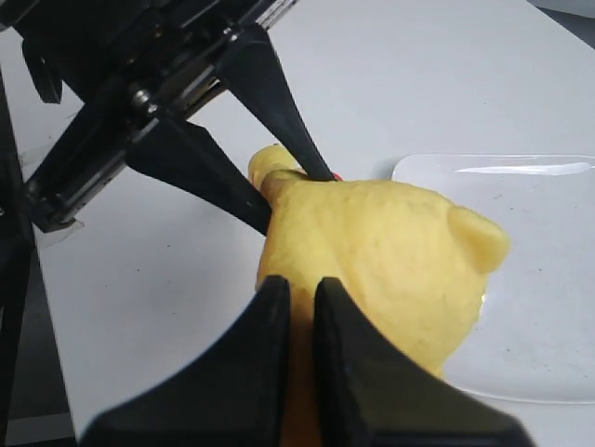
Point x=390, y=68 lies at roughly 554 millimetres from the camera.
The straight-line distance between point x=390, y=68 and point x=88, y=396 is 457 millimetres.
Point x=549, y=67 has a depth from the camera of 562 millimetres.
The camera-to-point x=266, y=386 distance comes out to 66 millimetres.
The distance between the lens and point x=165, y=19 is 162 millimetres.
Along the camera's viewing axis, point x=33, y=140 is 476 millimetres out.
